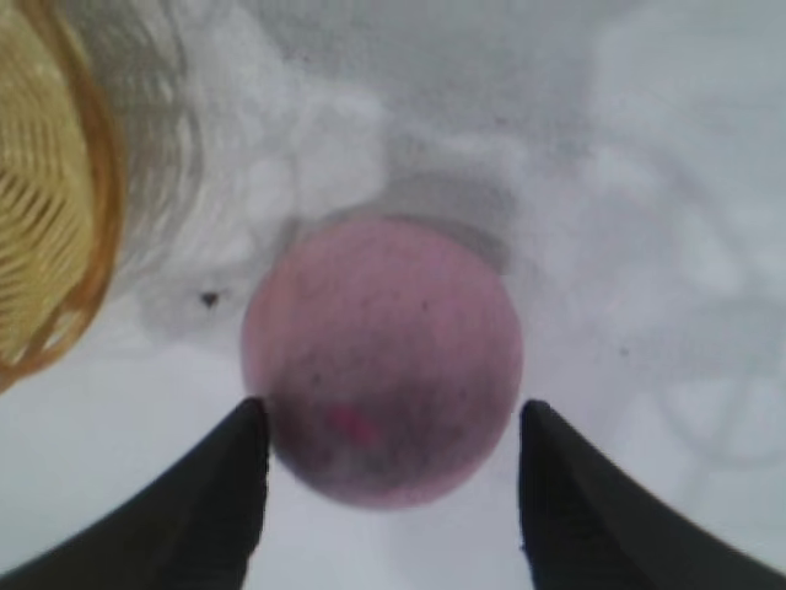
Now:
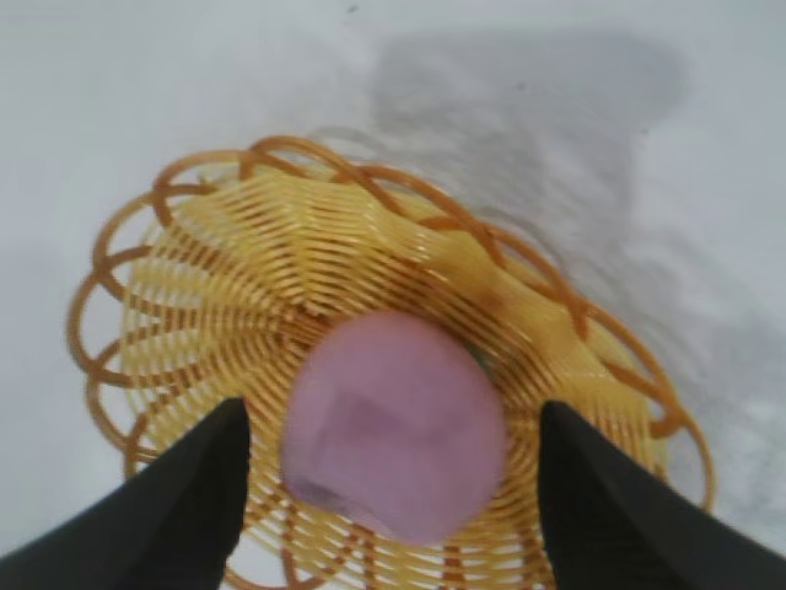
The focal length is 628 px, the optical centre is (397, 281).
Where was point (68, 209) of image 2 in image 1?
out of view
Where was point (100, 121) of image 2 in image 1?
out of view
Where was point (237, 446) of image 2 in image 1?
on the gripper
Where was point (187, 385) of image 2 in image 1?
out of view
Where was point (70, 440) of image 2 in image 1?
out of view
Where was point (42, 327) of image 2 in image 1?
out of view
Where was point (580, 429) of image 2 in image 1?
on the gripper
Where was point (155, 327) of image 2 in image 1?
out of view
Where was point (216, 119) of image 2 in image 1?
out of view
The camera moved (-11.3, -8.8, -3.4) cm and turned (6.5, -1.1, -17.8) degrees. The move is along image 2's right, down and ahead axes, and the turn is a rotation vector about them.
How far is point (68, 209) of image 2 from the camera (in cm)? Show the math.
In image 1: out of view, so can't triangulate
Depth ≈ 21.3 cm
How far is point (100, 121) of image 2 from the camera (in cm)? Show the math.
In image 1: out of view, so can't triangulate
Depth ≈ 20.2 cm
